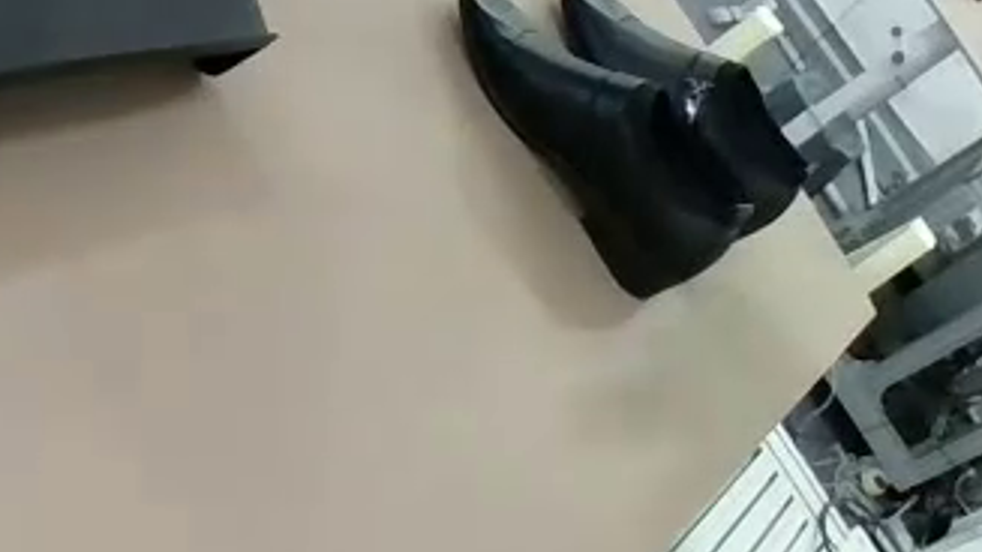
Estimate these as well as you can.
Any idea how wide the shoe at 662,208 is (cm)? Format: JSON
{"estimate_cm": 9.4}
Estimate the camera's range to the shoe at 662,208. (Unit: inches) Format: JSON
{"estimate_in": 29.1}
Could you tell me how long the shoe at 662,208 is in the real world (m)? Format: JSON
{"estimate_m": 0.237}
